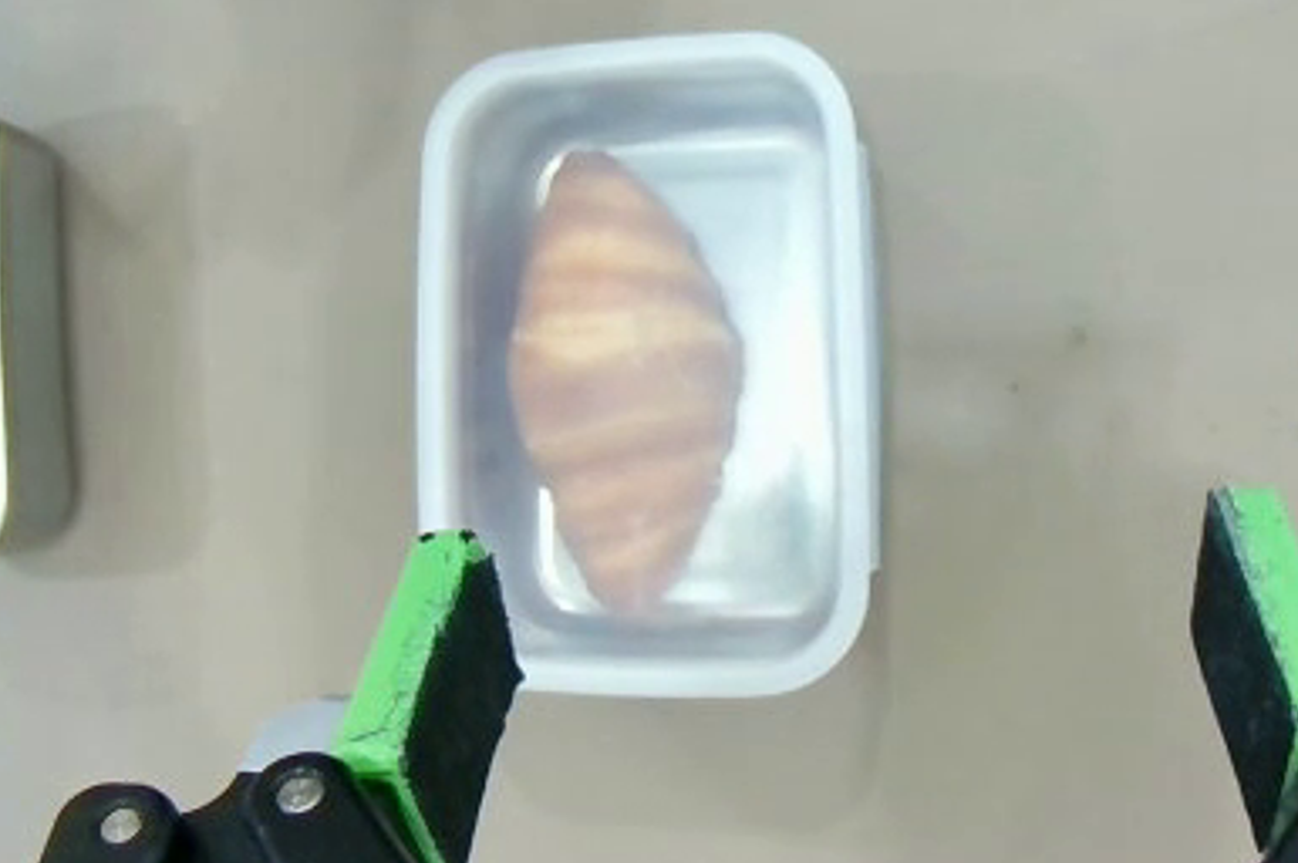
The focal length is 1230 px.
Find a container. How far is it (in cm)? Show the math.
Location: (736, 129)
Edge pixels: (649, 42), (649, 692)
Apparent size = 692 - 42 = 650 px
Physical size ≈ 19.4 cm
Depth = focal length × physical size / apparent size = 1230 × 19.4 / 650 = 36.7 cm
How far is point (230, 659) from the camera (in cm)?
40.9
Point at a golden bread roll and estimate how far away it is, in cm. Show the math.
Location: (622, 352)
Edge pixels: (625, 170), (625, 611)
Apparent size = 611 - 170 = 441 px
Physical size ≈ 13.9 cm
Depth = focal length × physical size / apparent size = 1230 × 13.9 / 441 = 38.8 cm
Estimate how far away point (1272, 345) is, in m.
0.381
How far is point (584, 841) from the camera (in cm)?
38.5
